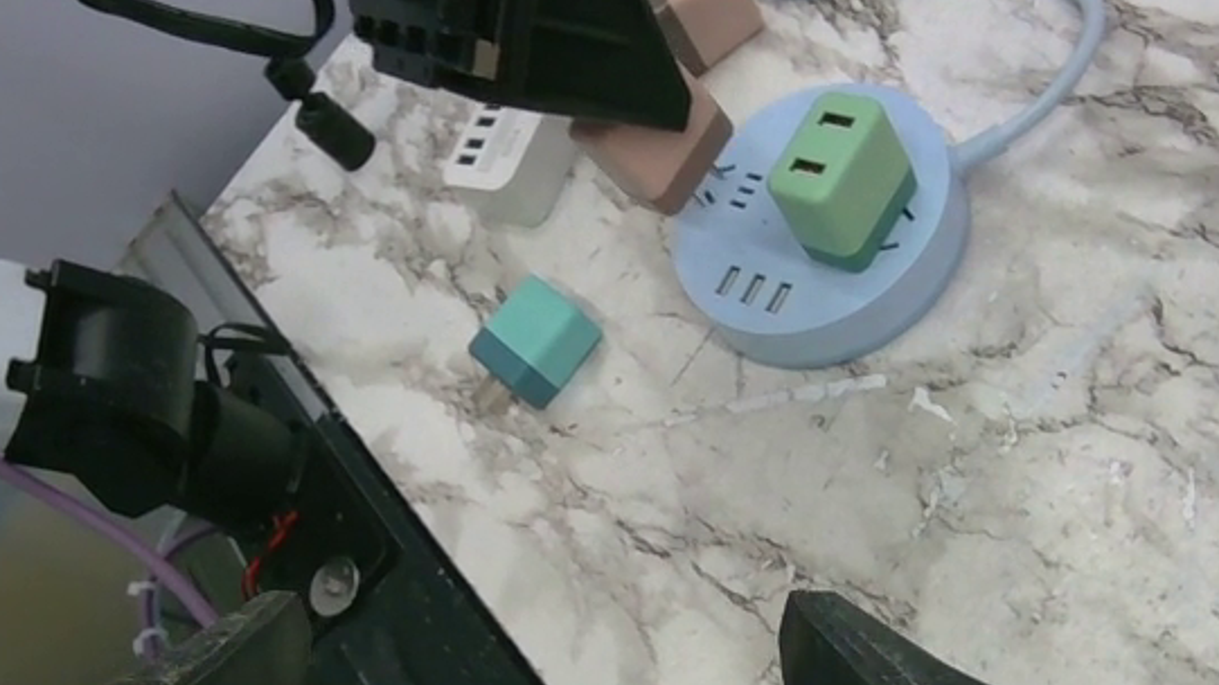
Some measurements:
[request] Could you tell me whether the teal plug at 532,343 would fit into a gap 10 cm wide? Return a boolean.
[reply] True
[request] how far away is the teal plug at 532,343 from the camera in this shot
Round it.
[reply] Roughly 0.42 m.
